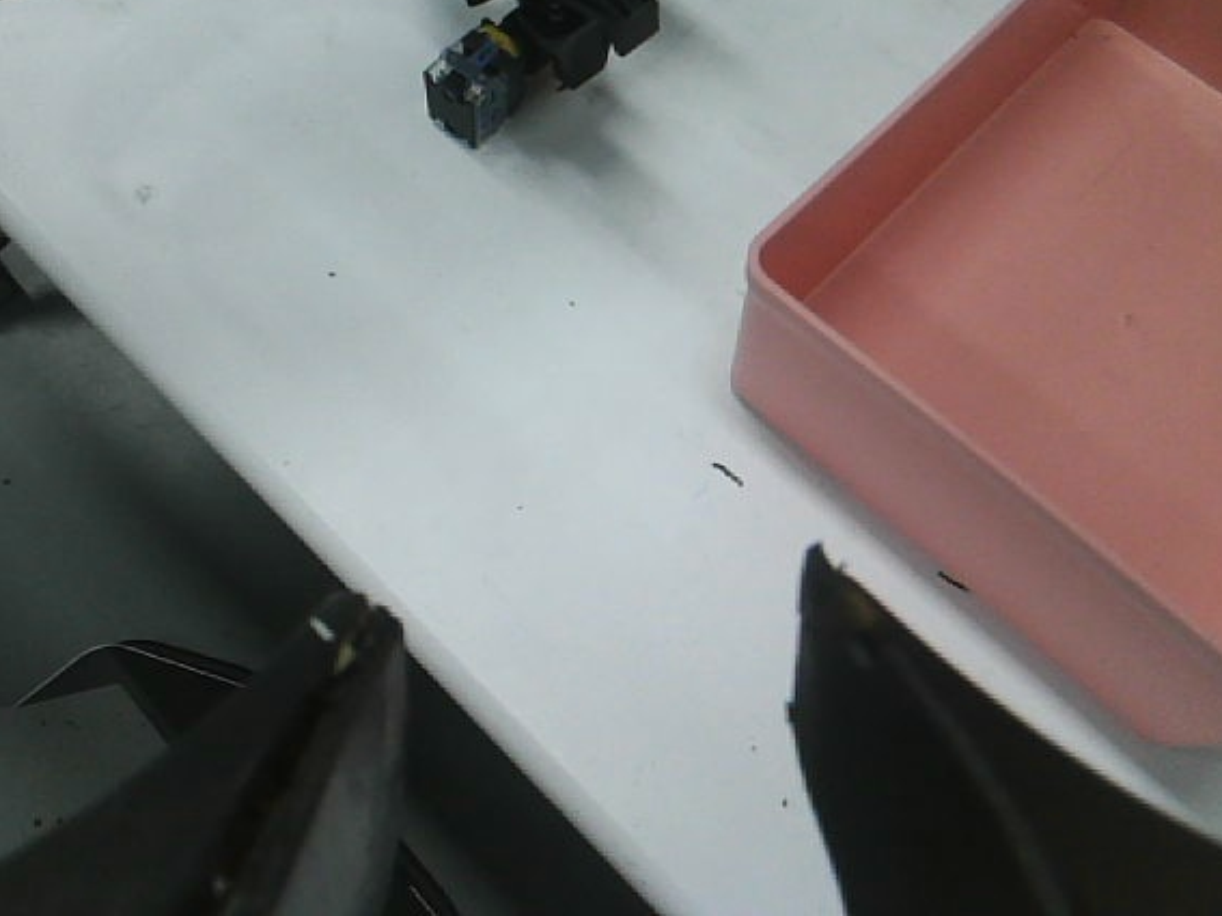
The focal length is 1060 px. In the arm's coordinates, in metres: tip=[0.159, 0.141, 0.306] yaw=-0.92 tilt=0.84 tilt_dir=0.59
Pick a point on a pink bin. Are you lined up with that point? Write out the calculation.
Pink bin: at (1007, 313)
Going straight down, the gripper lands at: (549, 844)
Gap right in the picture ≈ 0.203 m
Gap up in the picture ≈ 0.211 m
Picture right, in the arm's axes = (cos(yaw), sin(yaw)) = (cos(-0.92), sin(-0.92)) = (0.606, -0.796)
Picture up, in the arm's axes = (-sin(yaw), cos(yaw)) = (0.796, 0.606)
Move = gap right * picture right + gap up * picture up = 0.203 * (0.606, -0.796) + 0.211 * (0.796, 0.606) = (0.291, -0.034) m
New position = tip + move = (0.159, 0.141) + (0.291, -0.034) = (0.450, 0.107) m
Distance to move = sqrt(0.291^2 + (-0.034)^2) = 0.293 m
Lined up (within 0.02 m)? 0.293 >= 0.02, so no
